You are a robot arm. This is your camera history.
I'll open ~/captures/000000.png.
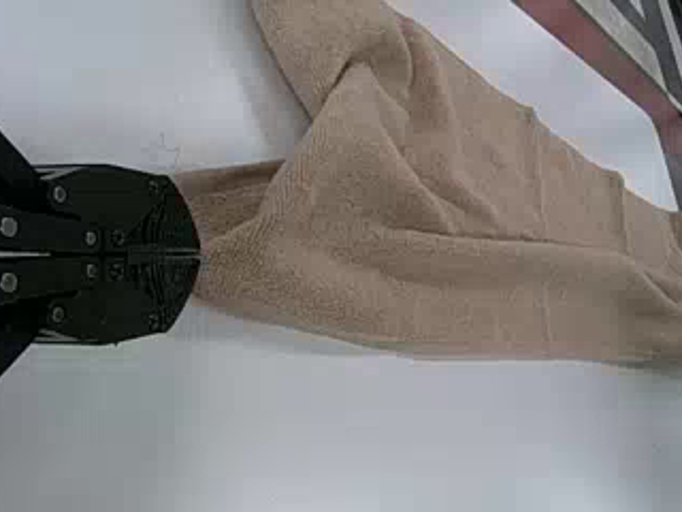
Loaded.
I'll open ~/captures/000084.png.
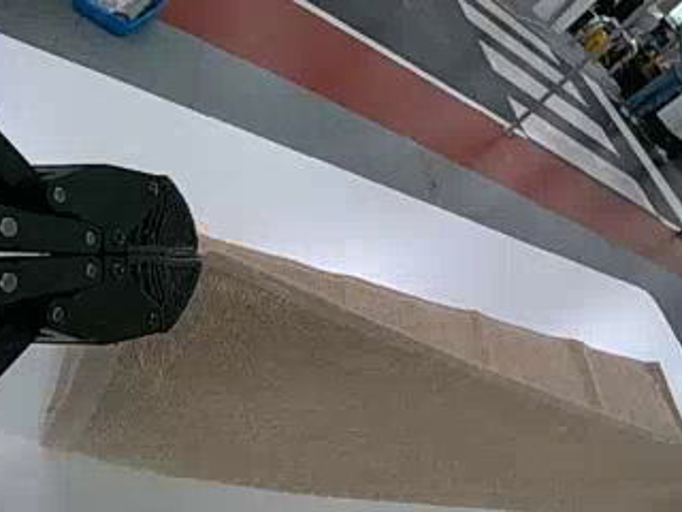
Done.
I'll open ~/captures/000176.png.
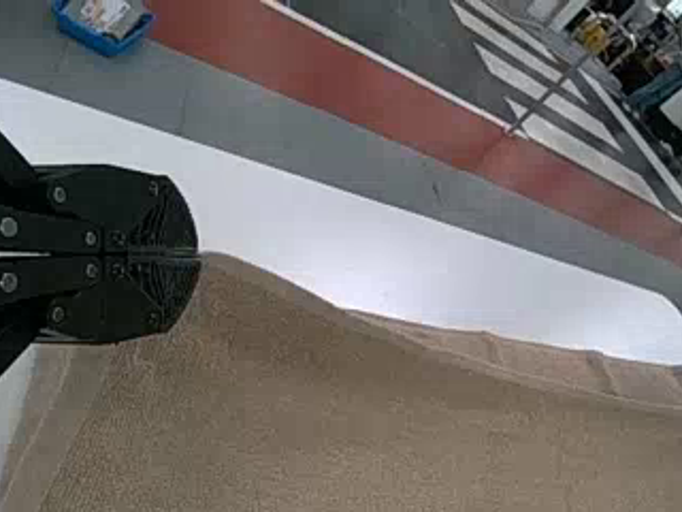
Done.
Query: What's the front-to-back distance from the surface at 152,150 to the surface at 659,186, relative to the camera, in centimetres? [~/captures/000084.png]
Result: 518.2
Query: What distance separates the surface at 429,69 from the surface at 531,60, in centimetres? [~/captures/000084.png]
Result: 287.0
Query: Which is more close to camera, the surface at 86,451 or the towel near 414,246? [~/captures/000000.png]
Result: surface at 86,451
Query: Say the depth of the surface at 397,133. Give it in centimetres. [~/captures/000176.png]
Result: 250.9
